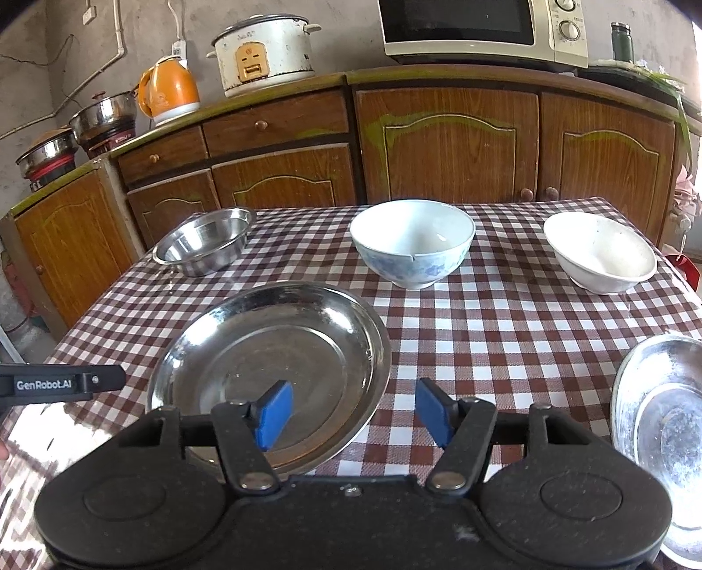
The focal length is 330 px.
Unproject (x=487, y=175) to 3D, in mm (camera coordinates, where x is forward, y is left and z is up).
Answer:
(582, -273, 267)

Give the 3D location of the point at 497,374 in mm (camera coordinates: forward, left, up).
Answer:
(238, -115, -53)

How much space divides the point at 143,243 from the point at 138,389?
35.44 inches

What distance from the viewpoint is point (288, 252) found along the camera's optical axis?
1.429 feet

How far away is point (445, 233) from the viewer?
34.6 centimetres

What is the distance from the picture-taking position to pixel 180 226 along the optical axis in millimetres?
471

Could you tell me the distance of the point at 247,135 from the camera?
65.2 cm

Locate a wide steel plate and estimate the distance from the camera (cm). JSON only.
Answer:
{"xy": [272, 364], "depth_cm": 28.0}

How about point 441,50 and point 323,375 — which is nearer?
point 323,375

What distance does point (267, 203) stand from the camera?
752mm

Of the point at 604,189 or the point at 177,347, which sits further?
the point at 604,189

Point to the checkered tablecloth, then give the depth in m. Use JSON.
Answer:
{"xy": [504, 333], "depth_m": 0.274}

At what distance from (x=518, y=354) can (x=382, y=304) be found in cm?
14.2

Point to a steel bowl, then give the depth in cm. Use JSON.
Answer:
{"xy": [205, 240], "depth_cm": 47.5}

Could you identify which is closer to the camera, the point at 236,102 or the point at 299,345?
the point at 299,345

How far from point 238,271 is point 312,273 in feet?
0.367

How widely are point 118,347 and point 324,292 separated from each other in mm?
272

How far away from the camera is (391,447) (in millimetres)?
204

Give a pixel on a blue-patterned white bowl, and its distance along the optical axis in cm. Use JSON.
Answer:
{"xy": [412, 241], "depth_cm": 37.1}

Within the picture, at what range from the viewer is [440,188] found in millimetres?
626

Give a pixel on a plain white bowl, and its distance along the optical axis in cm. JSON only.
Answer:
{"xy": [601, 252], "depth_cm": 32.3}

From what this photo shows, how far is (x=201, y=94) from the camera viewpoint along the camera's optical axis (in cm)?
101.1

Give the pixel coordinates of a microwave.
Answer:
[478, 31]
